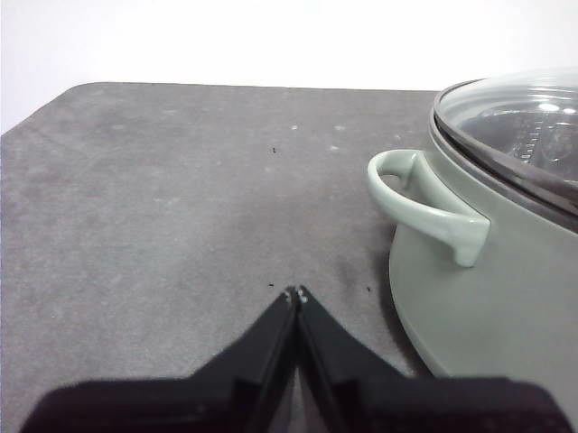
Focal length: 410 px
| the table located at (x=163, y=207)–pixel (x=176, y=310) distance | 13.8 cm. |
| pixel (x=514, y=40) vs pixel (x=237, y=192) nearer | Pixel (x=237, y=192). |
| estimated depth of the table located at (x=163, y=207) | 39.1 cm. |
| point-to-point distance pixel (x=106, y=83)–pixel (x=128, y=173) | 36.3 cm. |
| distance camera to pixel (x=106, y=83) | 72.0 cm. |
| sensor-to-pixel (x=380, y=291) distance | 30.6 cm. |
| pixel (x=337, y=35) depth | 70.6 cm. |
